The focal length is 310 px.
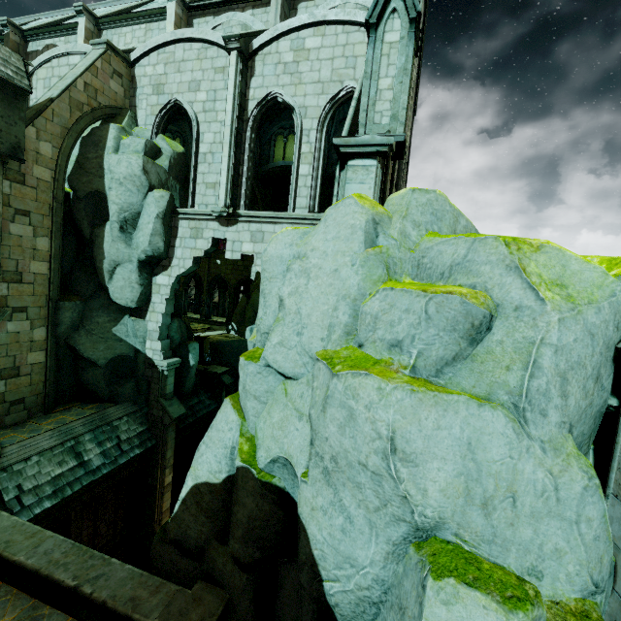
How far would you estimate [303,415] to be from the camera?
212 inches

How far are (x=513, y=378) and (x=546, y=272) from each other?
149 centimetres

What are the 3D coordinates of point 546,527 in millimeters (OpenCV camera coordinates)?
(2607, 2393, 3426)

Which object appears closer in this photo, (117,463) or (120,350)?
(117,463)

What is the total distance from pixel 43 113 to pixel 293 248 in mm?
11229

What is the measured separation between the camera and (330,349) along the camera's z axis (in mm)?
5035

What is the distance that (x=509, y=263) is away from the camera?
159 inches

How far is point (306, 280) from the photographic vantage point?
5895 millimetres

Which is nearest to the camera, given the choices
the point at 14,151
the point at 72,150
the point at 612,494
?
the point at 612,494

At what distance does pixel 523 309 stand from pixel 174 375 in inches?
544

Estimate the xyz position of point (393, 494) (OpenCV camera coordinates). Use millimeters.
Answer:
(927, 2054, 3469)

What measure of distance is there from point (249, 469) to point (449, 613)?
12.9 ft

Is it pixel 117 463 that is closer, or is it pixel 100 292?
pixel 117 463

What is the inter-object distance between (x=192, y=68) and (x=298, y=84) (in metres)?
4.83

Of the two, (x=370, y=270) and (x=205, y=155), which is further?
(x=205, y=155)

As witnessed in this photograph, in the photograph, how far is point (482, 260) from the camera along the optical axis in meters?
4.32

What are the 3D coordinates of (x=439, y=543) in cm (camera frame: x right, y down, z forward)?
(139, 252, 335)

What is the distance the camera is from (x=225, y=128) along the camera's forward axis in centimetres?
1180

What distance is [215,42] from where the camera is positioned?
12359mm

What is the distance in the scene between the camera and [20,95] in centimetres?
998

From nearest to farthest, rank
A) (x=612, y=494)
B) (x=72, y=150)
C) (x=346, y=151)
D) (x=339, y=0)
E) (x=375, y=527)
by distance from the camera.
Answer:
1. (x=375, y=527)
2. (x=612, y=494)
3. (x=346, y=151)
4. (x=72, y=150)
5. (x=339, y=0)

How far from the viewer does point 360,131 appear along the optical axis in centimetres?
639

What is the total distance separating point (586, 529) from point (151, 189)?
1508cm
